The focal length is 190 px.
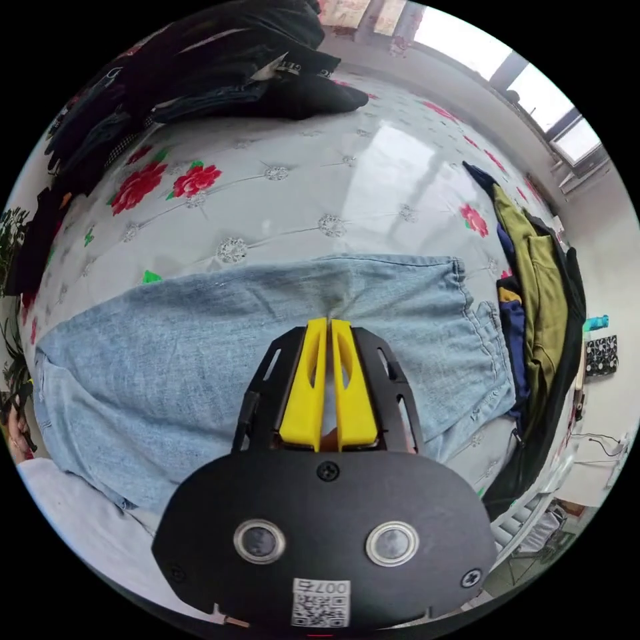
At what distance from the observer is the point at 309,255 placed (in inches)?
7.56

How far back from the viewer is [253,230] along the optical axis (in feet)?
0.620

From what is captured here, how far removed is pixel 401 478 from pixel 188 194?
0.349 m

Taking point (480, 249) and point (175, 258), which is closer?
point (175, 258)

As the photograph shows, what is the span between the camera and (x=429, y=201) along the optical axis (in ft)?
0.772

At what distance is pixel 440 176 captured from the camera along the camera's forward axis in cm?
25.7

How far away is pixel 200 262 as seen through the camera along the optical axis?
0.176 metres

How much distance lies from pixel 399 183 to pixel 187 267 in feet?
1.061

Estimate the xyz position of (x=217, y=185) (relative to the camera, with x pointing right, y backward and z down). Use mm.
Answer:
(-147, -194, -197)

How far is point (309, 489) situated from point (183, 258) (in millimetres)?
241

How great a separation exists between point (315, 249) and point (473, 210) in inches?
13.78

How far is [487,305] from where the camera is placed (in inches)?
8.58

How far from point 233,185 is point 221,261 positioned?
12.5 centimetres

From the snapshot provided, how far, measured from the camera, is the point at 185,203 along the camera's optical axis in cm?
18.5

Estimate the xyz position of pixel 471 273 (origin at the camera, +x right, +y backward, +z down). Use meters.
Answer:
(0.231, -0.226, -0.080)

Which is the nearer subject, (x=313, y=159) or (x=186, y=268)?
(x=186, y=268)

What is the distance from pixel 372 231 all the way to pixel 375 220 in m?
0.021

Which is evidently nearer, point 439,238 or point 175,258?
point 175,258

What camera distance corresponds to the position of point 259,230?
0.623 ft

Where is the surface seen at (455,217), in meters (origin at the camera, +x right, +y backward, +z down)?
(0.230, -0.240, -0.187)

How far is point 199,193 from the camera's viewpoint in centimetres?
18.9
